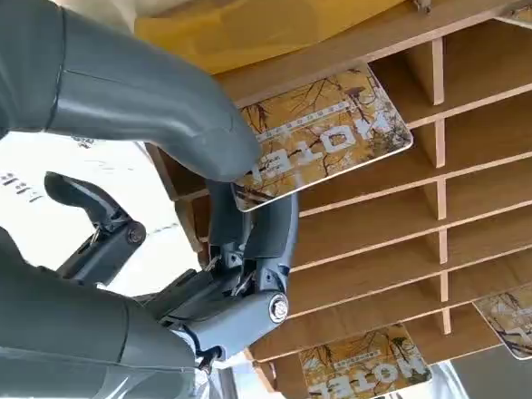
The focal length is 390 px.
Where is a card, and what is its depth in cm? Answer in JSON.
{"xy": [362, 367], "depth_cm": 19.8}
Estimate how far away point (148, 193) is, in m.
0.224
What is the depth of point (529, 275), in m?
0.197
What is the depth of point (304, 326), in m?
0.213
